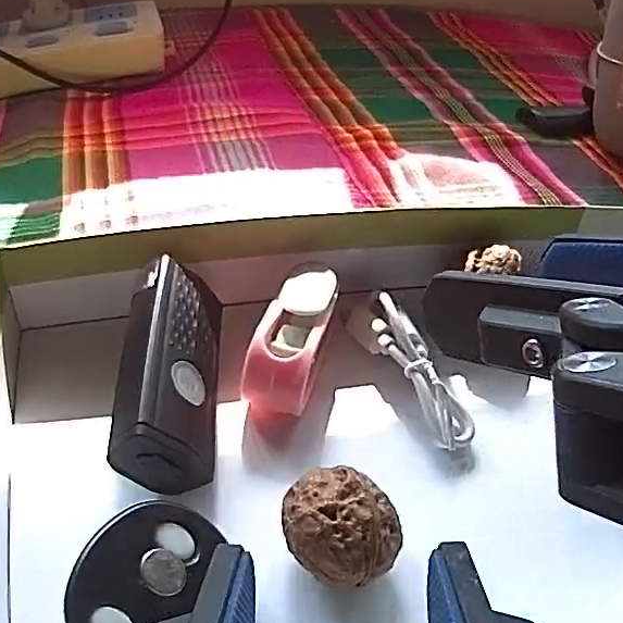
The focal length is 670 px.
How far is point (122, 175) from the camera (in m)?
0.269
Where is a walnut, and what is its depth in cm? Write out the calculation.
Pixel: (340, 525)
Edge pixels: (296, 482), (385, 571)
Size in pixels = sqrt((385 - 296)^2 + (571 - 482)^2) = 126 px
Actual size: about 2.9 cm
Distance from the camera = focal length * actual size / size in pixels = 670 * 2.9 / 126 = 15.4 cm
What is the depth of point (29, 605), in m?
0.148
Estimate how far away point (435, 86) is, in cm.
37.0
